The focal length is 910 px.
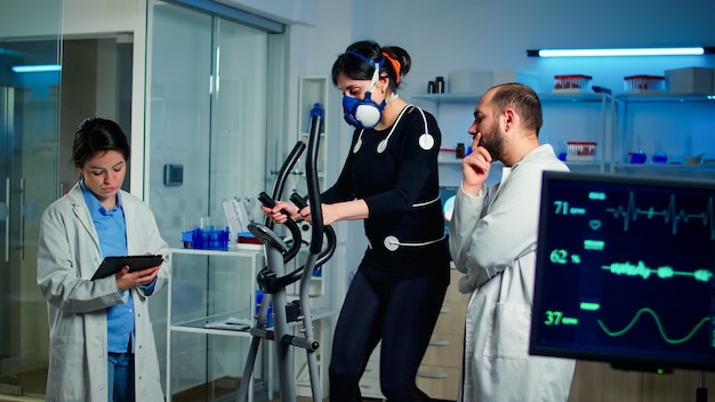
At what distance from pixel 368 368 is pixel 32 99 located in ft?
8.19

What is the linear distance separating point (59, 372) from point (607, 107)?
3.79m

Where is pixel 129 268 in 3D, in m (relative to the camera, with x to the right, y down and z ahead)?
(-0.69, 0.20, 2.75)

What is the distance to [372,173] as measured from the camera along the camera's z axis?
2797 mm

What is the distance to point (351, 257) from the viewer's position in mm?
5668

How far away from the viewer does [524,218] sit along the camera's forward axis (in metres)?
2.31

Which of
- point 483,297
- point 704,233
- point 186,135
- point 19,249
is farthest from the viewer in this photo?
point 186,135

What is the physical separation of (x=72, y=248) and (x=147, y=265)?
0.78 ft

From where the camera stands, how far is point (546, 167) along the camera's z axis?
2385mm

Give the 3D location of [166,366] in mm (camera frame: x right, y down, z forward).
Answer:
(-995, 859, 4750)

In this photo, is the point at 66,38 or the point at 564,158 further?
the point at 564,158

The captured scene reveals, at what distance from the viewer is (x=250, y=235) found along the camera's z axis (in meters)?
4.69

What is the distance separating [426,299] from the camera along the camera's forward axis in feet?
9.05

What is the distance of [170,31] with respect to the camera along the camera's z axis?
465cm

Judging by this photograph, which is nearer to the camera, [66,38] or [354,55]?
[354,55]

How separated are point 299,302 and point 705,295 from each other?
1498 millimetres

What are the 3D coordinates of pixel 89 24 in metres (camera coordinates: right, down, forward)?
(-1.33, -0.87, 4.52)

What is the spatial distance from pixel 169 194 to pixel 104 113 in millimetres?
519

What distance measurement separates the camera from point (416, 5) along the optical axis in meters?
5.91

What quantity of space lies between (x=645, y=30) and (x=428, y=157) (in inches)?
129

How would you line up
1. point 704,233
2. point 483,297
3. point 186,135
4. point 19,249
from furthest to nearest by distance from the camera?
point 186,135 > point 19,249 > point 483,297 > point 704,233

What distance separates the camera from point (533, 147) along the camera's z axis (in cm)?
252

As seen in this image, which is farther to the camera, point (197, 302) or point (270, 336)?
point (197, 302)
